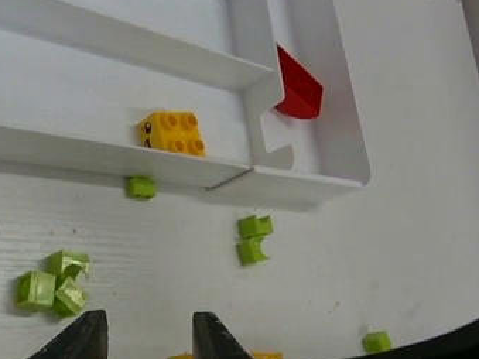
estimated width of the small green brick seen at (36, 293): 1.9 cm
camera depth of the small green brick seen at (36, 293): 26.1 cm
